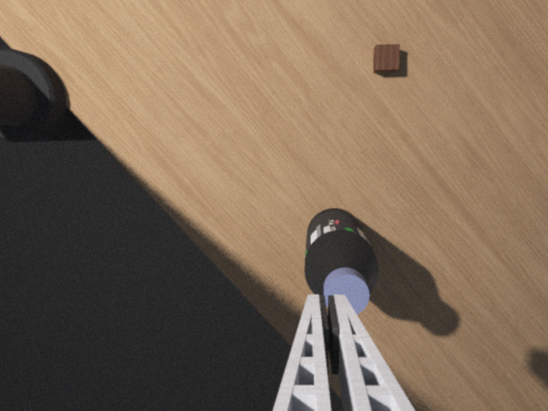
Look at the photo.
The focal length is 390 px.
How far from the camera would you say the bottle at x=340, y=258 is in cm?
27.5cm

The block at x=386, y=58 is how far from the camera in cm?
35.5cm

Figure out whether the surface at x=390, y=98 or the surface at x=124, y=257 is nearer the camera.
the surface at x=390, y=98

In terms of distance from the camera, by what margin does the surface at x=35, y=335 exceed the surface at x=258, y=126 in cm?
88.5cm

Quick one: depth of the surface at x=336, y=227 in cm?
31.8cm

